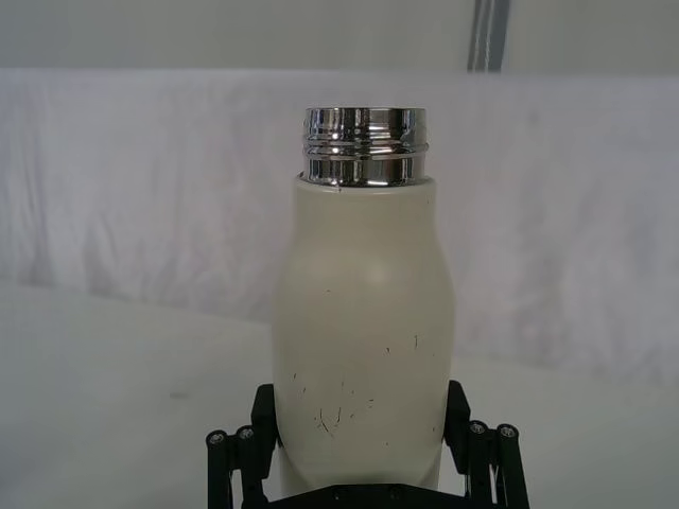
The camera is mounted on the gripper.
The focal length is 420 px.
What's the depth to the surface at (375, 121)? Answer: 11.8 centimetres
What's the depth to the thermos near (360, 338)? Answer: 12.4 centimetres
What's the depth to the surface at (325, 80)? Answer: 49.0 centimetres
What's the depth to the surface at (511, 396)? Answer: 39.9 centimetres
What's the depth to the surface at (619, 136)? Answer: 43.1 centimetres
